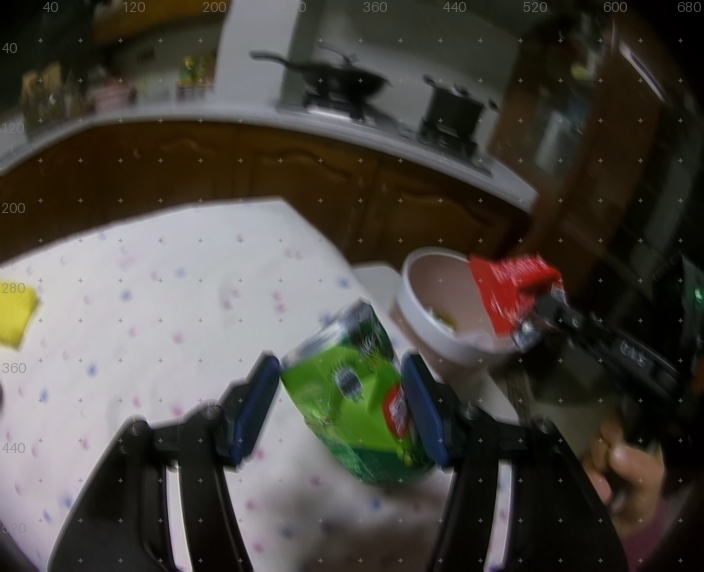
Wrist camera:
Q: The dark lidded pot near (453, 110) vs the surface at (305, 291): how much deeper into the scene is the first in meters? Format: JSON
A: {"answer_m": 0.423}
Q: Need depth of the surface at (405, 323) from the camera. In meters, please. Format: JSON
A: {"answer_m": 0.333}
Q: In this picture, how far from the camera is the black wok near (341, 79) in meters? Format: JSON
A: {"answer_m": 0.730}
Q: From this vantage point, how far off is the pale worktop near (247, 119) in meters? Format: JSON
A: {"answer_m": 0.667}
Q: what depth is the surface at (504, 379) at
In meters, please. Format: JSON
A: {"answer_m": 1.132}
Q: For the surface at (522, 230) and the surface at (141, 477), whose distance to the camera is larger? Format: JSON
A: {"answer": "surface at (522, 230)"}
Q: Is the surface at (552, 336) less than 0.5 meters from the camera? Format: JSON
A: {"answer": false}
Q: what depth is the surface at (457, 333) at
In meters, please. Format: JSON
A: {"answer_m": 0.480}
